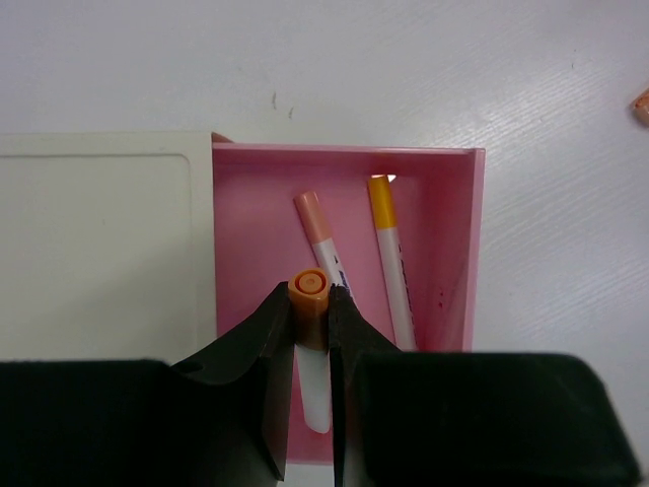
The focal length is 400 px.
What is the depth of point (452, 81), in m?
0.306
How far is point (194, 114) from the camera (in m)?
0.324
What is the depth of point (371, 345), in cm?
8.8
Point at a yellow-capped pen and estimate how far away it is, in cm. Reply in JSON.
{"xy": [383, 212], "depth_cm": 22.8}
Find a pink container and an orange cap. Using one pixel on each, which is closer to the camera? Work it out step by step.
Pink container: pixel (260, 238), depth ≈ 24.2 cm
Orange cap: pixel (309, 286), depth ≈ 12.9 cm
Comparison: 12.9 < 24.2
Answer: orange cap
